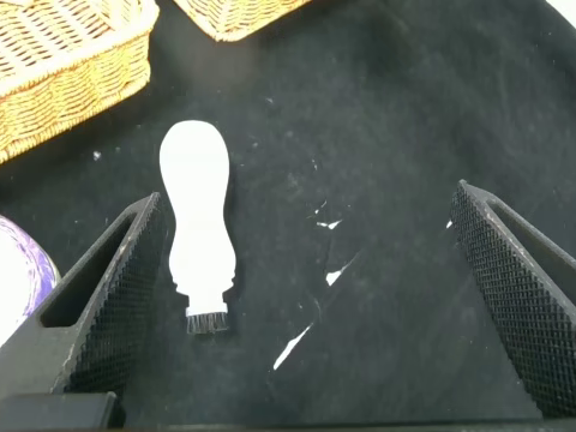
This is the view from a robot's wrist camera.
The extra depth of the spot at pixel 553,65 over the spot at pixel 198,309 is 313 mm.
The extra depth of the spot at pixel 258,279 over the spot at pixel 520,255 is 187 mm.
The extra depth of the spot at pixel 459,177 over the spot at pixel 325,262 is 92 mm.
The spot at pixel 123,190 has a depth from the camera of 272 mm.
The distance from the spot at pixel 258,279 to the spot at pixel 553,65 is 546 mm.
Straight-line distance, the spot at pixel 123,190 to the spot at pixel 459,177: 317 mm.
